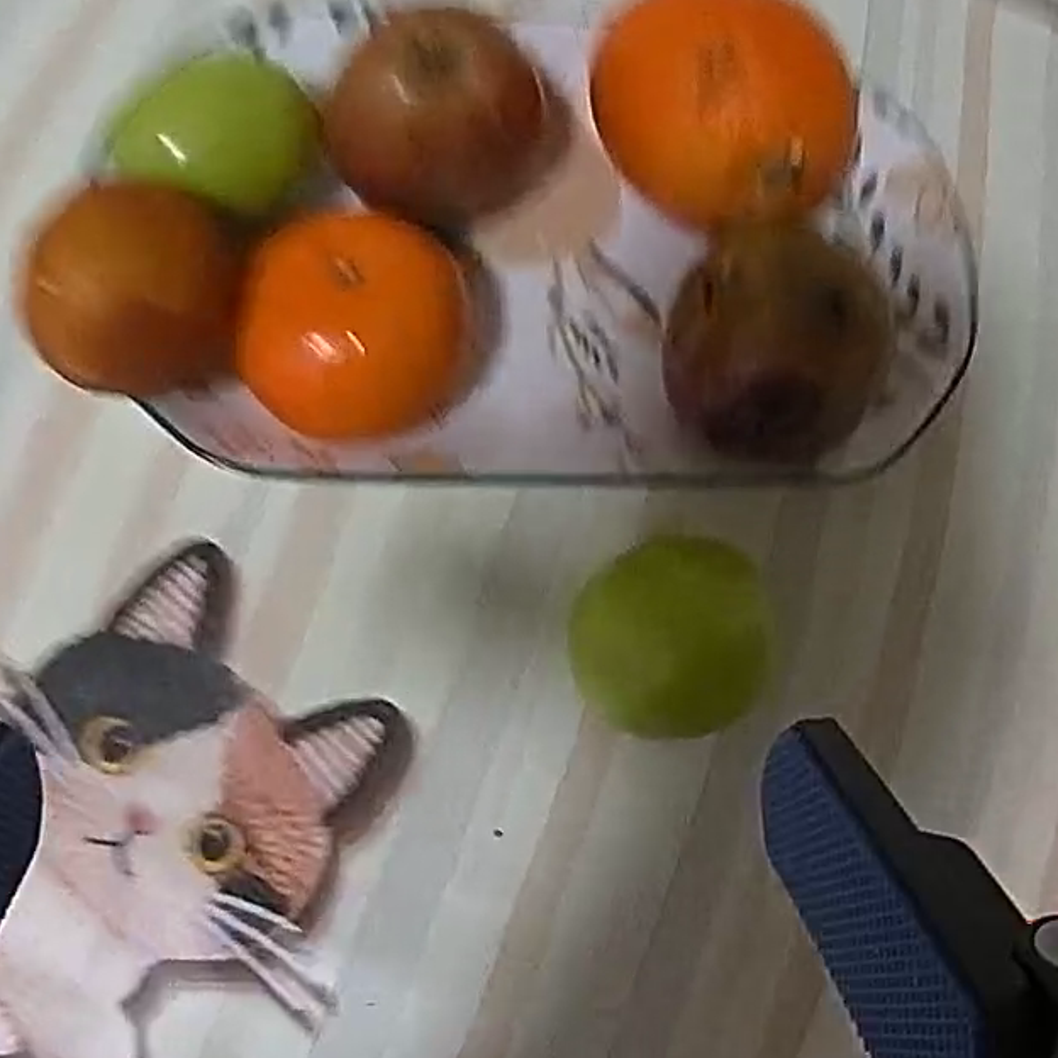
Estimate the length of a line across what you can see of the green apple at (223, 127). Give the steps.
Physical size ≈ 5.2 cm
Edges: (135, 97), (313, 159)
Size in the image = √((313 - 135)² + (159 - 97)²) = 188 px
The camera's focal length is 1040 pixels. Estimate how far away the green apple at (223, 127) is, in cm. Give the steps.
Depth = focal length × physical size / size in the image = 1040 × 5.2 / 188 = 28.8 cm
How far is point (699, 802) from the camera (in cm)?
27.3
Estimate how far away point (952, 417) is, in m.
0.309
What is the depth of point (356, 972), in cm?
25.8
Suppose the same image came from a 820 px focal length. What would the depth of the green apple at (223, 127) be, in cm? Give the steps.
Depth = focal length × physical size / size in the image = 820 × 5.2 / 188 = 22.7 cm
